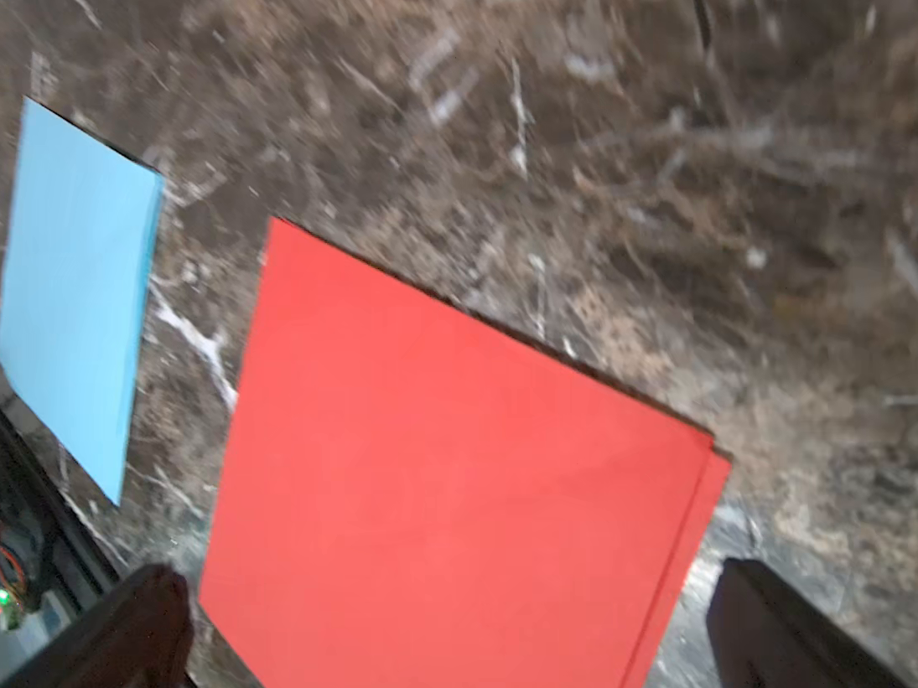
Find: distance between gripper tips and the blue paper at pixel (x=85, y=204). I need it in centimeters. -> 35.0 centimeters
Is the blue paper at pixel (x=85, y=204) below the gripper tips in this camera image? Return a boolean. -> False
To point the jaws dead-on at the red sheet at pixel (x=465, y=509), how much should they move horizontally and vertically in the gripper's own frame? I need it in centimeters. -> Right: 0.5 centimeters, down: 6.9 centimeters
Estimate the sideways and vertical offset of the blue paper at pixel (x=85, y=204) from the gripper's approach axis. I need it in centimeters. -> Left: 22.7 centimeters, down: 3.4 centimeters
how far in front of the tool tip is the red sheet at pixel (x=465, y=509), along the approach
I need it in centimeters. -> 7.9 centimeters
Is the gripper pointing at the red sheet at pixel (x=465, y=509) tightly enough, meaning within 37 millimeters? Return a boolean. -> False
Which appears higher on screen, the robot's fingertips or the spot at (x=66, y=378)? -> The spot at (x=66, y=378)
